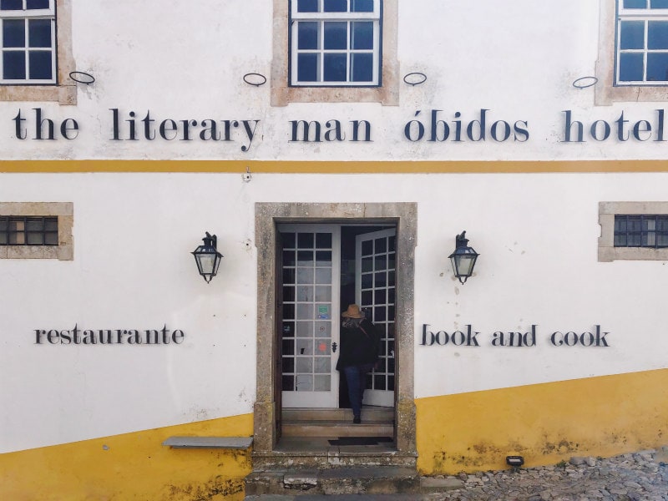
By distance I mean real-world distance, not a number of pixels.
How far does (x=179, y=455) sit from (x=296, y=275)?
7.70ft

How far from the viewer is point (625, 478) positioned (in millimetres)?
4285

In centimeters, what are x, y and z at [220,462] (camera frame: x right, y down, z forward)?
(-117, 219, 470)

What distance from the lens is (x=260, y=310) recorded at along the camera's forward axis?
15.5 ft

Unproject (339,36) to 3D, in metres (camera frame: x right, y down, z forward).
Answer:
(0.06, -2.30, 4.90)

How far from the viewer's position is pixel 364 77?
4.88 m

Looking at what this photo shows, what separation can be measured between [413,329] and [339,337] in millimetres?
1210

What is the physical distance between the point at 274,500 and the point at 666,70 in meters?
5.93

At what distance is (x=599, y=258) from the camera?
4637 millimetres

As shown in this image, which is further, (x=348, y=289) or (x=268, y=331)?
(x=348, y=289)

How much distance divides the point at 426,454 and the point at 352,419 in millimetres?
1056

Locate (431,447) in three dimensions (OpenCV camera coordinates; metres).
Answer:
(1.00, 2.03, 4.69)

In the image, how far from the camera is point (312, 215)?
186 inches

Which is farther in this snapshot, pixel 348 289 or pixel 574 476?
pixel 348 289

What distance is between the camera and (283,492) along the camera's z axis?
14.9 ft

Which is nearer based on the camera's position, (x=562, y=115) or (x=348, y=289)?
(x=562, y=115)

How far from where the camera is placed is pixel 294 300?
224 inches

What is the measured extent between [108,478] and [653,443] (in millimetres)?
5605

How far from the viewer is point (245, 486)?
4.58 m

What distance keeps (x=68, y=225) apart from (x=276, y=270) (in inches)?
86.2

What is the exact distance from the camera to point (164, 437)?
4730 millimetres
